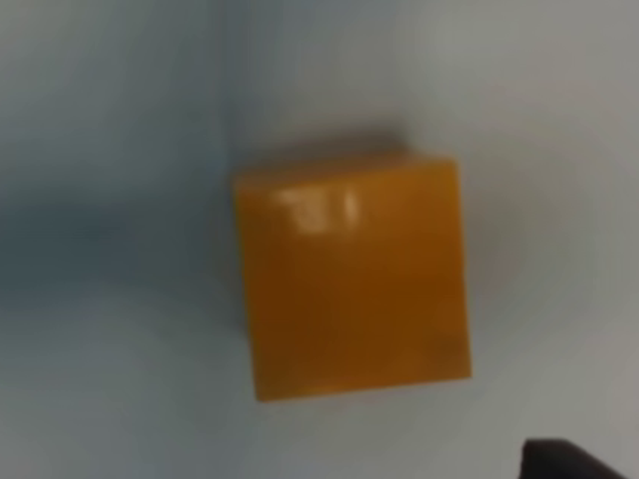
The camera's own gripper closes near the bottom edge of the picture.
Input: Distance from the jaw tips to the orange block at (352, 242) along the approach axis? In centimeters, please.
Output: 4.9 cm
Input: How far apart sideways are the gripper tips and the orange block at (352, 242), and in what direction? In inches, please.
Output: Right by 0.9 in
